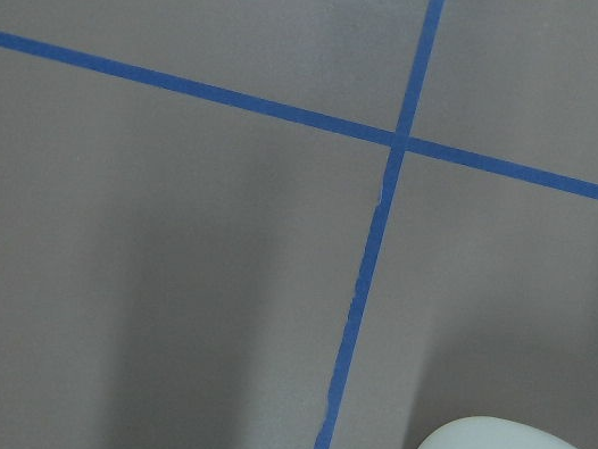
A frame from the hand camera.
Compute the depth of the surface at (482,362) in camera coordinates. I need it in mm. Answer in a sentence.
The camera is 355 mm from the surface at (482,362).
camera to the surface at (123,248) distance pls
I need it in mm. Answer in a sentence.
The surface at (123,248) sits about 361 mm away.
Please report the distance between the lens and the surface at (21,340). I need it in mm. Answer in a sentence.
It's 360 mm away.
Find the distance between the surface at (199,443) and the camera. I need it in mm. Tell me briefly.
Maybe 356 mm.
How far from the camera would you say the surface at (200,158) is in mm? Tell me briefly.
Somewhere near 363 mm.
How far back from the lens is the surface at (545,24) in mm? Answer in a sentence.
It's roughly 362 mm from the lens.
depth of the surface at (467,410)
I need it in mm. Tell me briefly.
About 354 mm.
